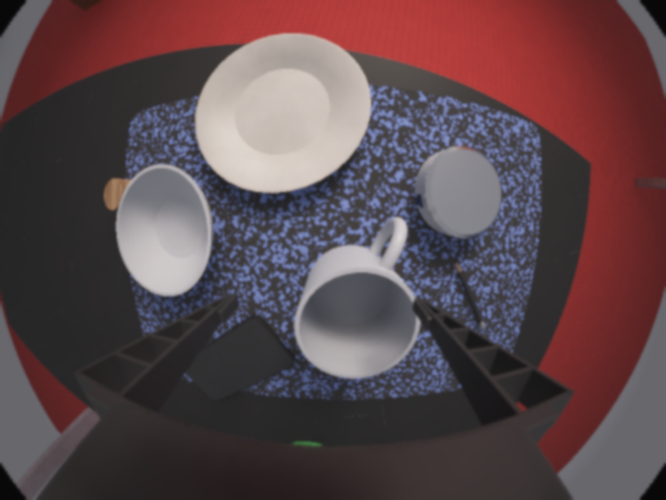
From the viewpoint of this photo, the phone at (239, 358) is 0.249m away.
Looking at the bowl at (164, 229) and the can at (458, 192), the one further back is the bowl.
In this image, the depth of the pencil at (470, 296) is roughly 0.238m.
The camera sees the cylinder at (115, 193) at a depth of 0.186m.
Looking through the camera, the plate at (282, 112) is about 0.207m away.
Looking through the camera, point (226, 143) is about 0.206m away.
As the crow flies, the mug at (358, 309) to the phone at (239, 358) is 0.148m.
